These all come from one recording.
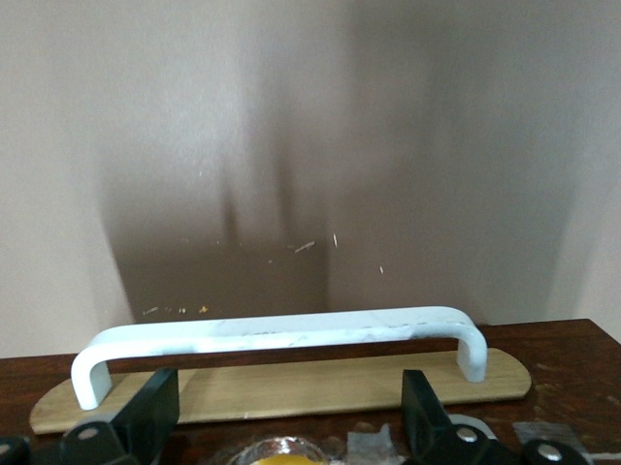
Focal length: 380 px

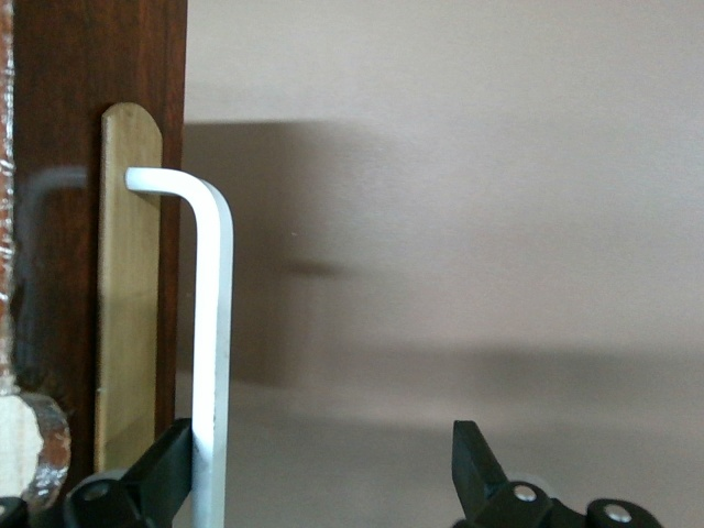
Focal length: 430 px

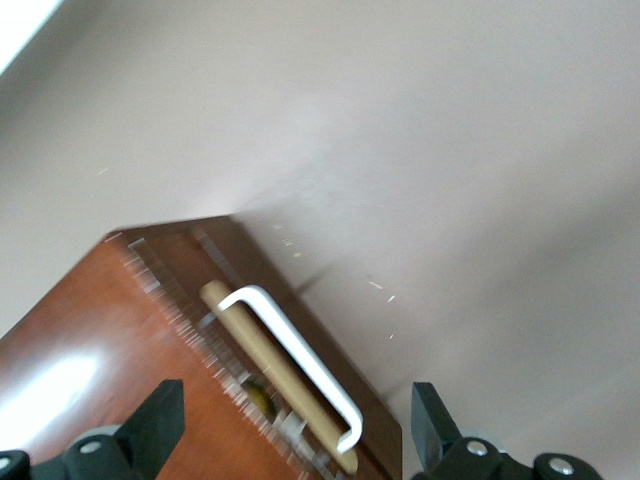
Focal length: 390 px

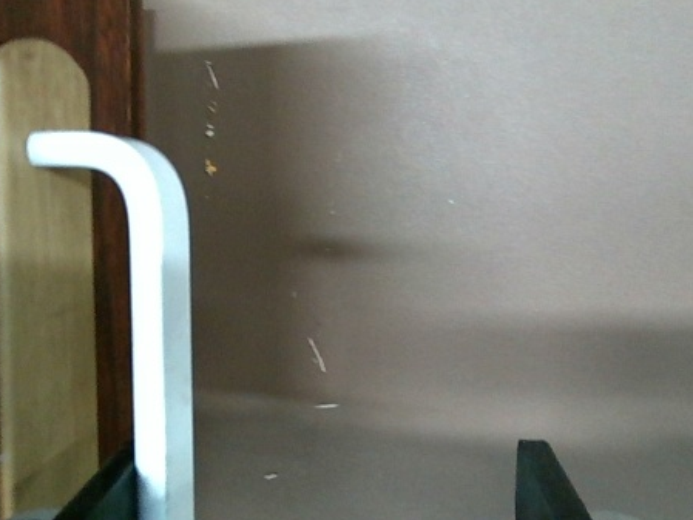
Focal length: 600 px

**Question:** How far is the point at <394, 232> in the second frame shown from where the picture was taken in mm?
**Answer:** The range from the camera to the point at <394, 232> in the second frame shown is 269 mm.

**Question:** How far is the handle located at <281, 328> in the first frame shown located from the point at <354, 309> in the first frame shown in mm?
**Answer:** The point at <354, 309> in the first frame shown lies at a distance from the handle located at <281, 328> in the first frame shown of about 168 mm.

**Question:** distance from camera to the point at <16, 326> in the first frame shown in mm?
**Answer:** The point at <16, 326> in the first frame shown lies at roughly 316 mm from the camera.

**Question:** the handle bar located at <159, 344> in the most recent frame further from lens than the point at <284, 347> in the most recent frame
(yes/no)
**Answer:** no

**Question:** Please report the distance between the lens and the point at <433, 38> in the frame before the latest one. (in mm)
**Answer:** The depth at the point at <433, 38> in the frame before the latest one is 417 mm.

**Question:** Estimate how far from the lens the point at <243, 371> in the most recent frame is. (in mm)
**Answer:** From the lens, the point at <243, 371> in the most recent frame is about 298 mm away.

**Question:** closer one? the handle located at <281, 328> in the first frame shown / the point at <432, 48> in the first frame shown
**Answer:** The handle located at <281, 328> in the first frame shown and the point at <432, 48> in the first frame shown differ in depth, and the closer of them is the handle located at <281, 328> in the first frame shown.

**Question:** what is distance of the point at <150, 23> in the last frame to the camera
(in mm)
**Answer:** The point at <150, 23> in the last frame has a depth from the camera of 292 mm.

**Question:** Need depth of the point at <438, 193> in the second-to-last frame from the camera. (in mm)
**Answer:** The point at <438, 193> in the second-to-last frame has a depth from the camera of 438 mm.

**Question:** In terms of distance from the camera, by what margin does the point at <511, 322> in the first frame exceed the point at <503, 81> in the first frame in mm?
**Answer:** Depth-wise, the point at <511, 322> in the first frame exceeds the point at <503, 81> in the first frame by 84 mm.

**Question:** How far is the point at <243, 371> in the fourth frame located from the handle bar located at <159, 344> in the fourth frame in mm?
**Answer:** The vector from the point at <243, 371> in the fourth frame to the handle bar located at <159, 344> in the fourth frame has a length of 173 mm.

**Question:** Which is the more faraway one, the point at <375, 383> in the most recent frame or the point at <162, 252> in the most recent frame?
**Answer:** Of the point at <375, 383> in the most recent frame and the point at <162, 252> in the most recent frame, the more remote from the camera is the point at <375, 383> in the most recent frame.

